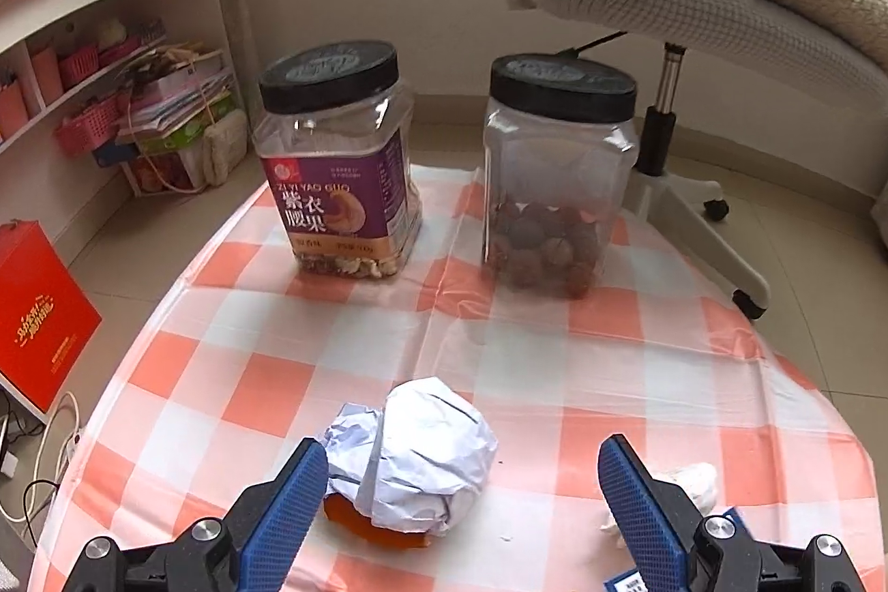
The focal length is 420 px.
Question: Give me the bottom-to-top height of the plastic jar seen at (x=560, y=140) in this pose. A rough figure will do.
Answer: about 15 centimeters

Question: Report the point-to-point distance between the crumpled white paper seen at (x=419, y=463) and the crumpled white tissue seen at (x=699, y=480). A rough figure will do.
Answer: about 15 centimeters

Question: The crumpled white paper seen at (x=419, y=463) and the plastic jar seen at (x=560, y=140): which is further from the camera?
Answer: the plastic jar

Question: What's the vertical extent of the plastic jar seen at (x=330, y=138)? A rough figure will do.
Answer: about 16 centimeters

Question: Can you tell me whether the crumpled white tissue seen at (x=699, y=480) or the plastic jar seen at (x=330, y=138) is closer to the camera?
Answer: the crumpled white tissue

